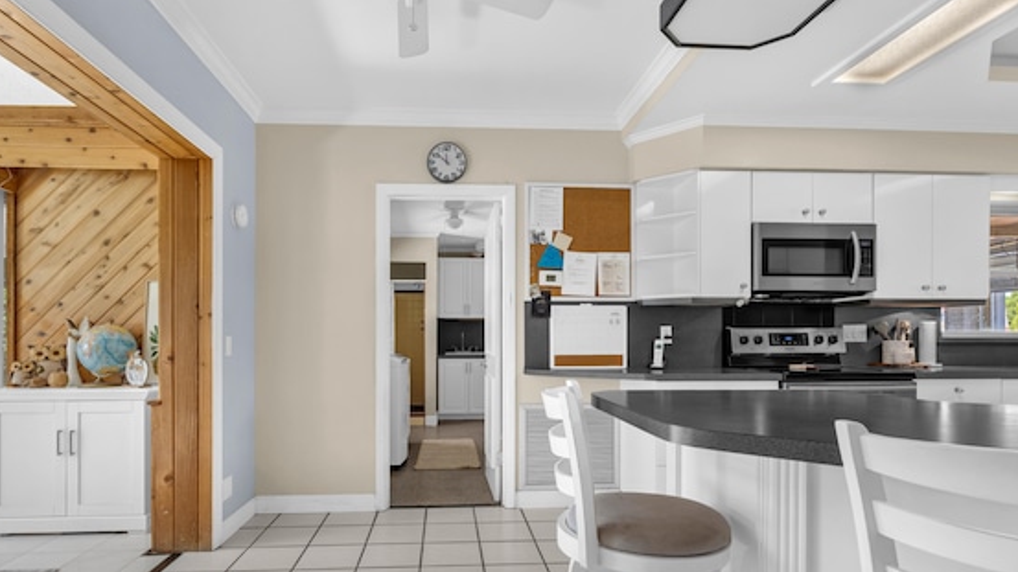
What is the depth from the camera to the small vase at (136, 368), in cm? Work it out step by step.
Edge pixels: (137, 349), (137, 387)
True span parallel to the image plane ≈ 21.7 cm
Span in the image = 387 - 349 = 38 px
Focal length ≈ 590 px
Distance from the camera = focal length × true span / span in the image = 590 × 21.7 / 38 = 336.9 cm
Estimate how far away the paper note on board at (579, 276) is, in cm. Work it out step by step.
Edge pixels: (579, 252), (579, 296)
True span parallel to the image plane ≈ 28.5 cm
Span in the image = 296 - 252 = 44 px
Distance from the camera = focal length × true span / span in the image = 590 × 28.5 / 44 = 382.2 cm
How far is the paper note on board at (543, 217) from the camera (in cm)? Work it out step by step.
Edge pixels: (544, 184), (544, 244)
True span parallel to the image plane ≈ 38.6 cm
Span in the image = 244 - 184 = 60 px
Distance from the camera = focal length × true span / span in the image = 590 × 38.6 / 60 = 379.6 cm
